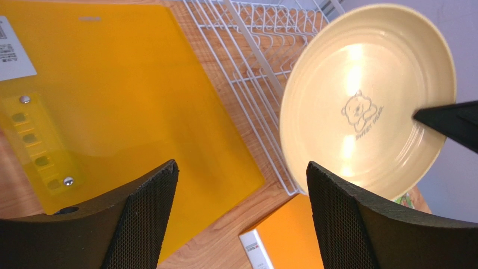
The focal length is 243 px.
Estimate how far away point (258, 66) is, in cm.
44.9
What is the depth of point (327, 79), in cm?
23.7
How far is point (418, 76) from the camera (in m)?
0.254
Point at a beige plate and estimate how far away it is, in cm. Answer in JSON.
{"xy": [365, 101], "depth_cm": 25.6}
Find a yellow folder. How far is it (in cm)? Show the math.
Pixel: (112, 95)
Edges: (21, 164), (200, 64)
Span in the image = √((200 - 21)² + (164 - 64)²) = 205 px
Actual span ≈ 24.4 cm
Distance = focal length · actual span / span in the image = 243 · 24.4 / 205 = 28.9 cm
